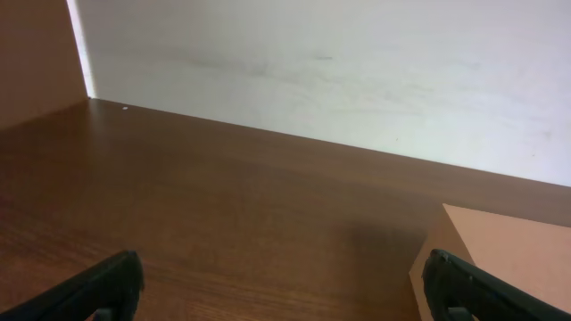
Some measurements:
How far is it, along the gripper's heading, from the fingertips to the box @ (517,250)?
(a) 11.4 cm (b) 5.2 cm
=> a
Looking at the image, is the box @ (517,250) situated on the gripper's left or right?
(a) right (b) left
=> a
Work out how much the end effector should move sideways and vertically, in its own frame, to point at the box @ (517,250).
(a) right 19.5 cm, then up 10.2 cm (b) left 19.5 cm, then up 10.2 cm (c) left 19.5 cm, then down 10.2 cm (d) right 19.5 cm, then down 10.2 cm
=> d
